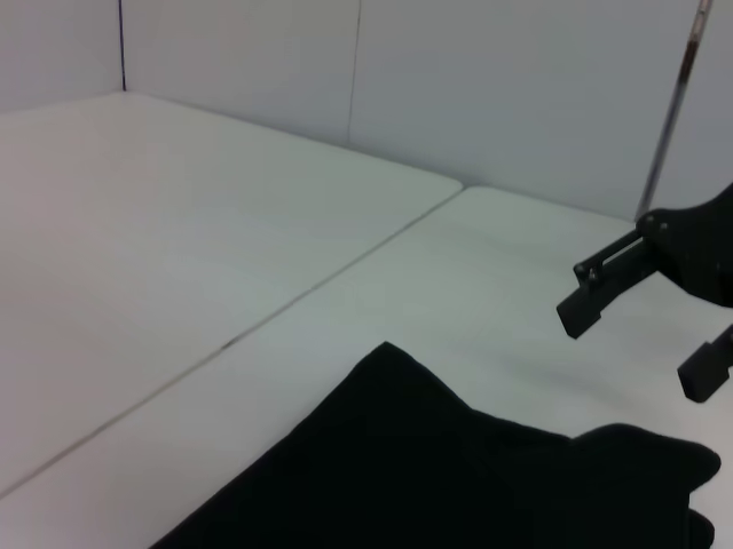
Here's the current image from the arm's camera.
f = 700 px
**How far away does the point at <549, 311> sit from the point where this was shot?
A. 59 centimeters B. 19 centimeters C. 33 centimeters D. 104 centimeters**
A. 59 centimeters

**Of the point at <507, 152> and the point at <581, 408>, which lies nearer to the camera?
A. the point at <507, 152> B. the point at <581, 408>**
B. the point at <581, 408>

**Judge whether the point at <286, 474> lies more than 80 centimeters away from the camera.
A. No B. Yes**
A. No

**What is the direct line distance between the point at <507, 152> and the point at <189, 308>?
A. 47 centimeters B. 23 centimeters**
A. 47 centimeters

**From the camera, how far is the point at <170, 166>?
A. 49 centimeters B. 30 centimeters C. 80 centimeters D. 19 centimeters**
C. 80 centimeters

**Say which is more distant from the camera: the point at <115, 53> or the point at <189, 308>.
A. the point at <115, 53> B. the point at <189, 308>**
A. the point at <115, 53>

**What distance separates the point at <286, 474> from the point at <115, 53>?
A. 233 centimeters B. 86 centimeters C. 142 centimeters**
B. 86 centimeters

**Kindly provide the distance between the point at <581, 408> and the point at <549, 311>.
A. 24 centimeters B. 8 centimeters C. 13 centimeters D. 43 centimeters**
C. 13 centimeters

